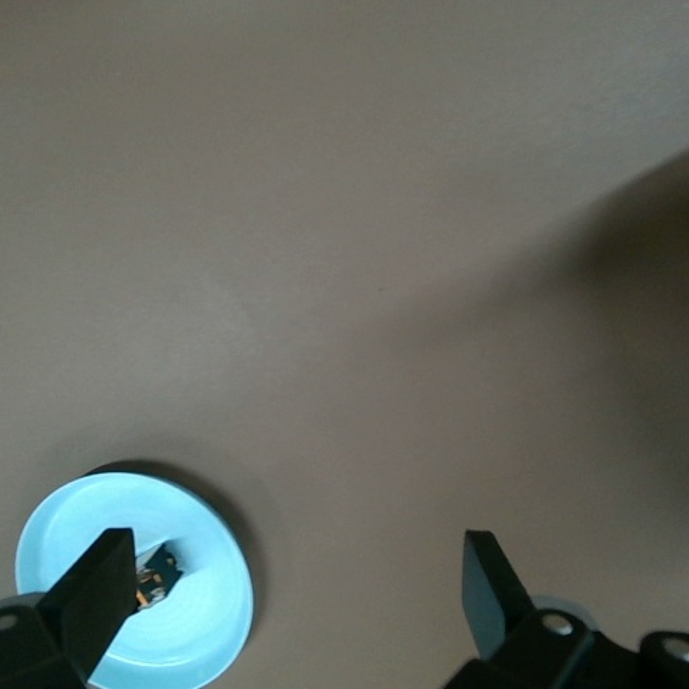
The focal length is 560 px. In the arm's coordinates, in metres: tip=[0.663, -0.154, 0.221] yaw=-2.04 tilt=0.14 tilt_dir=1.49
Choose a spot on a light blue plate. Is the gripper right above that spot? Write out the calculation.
Light blue plate: pixel (181, 642)
Where the gripper would land: (360, 396)
Error right in the image: about -0.142 m
Error up in the image: about -0.198 m
Image right, in the arm's axes = (cos(yaw), sin(yaw)) = (cos(-2.04), sin(-2.04)) = (-0.452, -0.892)
Image up, in the arm's axes = (-sin(yaw), cos(yaw)) = (0.892, -0.452)
Move = error right * image right + error up * image up = -0.142 * (-0.452, -0.892) + (-0.198) * (0.892, -0.452) = (-0.112, 0.216) m
Goal = tip + move = (0.663, -0.154) + (-0.112, 0.216) = (0.551, 0.062) m
Length of the move = sqrt((-0.112)^2 + 0.216^2) = 0.243 m
Lined up (within 0.02 m)? 0.243 >= 0.02, so no
